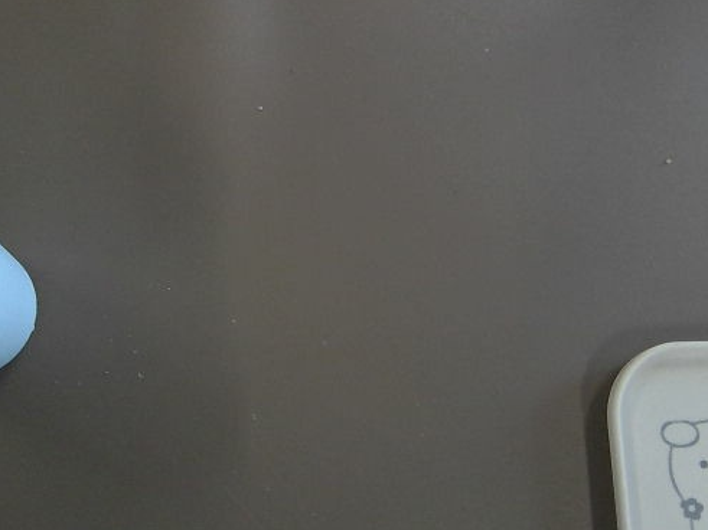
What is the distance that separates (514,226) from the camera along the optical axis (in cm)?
32.1

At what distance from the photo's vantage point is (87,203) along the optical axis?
0.969 ft

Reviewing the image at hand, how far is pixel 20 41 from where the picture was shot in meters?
0.30

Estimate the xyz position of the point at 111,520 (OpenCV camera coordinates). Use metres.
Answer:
(-0.099, 0.105, 0.276)

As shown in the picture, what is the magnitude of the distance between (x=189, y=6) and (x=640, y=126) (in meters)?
0.23

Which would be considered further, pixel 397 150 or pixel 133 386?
pixel 397 150

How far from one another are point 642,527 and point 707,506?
3.4cm

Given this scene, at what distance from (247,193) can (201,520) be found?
14.2cm

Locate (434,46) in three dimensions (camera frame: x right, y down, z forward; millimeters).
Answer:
(40, -108, 330)

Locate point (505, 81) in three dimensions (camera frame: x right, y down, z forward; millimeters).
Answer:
(75, -91, 332)

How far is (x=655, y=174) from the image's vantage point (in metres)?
0.34

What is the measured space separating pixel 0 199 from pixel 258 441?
0.507ft

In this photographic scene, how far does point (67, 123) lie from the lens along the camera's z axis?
300 millimetres

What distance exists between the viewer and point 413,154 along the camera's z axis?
0.32 meters

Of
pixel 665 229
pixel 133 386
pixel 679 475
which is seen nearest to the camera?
pixel 133 386

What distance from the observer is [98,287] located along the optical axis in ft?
0.95

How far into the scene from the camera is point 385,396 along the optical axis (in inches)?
11.79

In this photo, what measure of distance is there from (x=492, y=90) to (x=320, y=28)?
9.0 cm

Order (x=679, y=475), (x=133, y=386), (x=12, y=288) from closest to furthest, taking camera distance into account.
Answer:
(x=12, y=288) < (x=133, y=386) < (x=679, y=475)

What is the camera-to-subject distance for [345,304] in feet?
1.00

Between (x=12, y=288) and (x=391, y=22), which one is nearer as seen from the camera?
(x=12, y=288)

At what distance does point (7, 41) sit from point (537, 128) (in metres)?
0.25

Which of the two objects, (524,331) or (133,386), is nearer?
(133,386)
